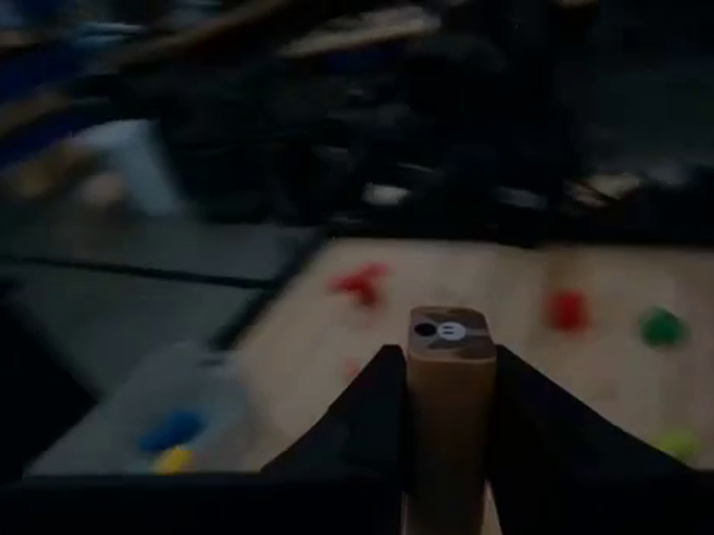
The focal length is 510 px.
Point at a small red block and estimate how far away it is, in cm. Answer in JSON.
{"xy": [570, 313], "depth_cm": 53.6}
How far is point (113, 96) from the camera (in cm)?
351.4
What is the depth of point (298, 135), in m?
2.524
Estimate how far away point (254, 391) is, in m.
0.606
